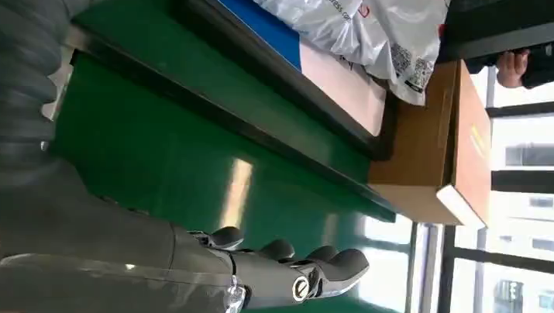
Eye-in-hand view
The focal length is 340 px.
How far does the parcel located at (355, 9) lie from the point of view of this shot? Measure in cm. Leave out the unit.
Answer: 28.9
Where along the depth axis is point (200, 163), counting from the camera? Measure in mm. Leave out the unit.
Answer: 327
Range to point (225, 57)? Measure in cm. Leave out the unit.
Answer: 29.1
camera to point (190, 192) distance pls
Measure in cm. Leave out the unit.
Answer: 32.0
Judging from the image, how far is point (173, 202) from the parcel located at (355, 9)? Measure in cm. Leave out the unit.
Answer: 23.5
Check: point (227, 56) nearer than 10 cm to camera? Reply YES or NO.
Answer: NO
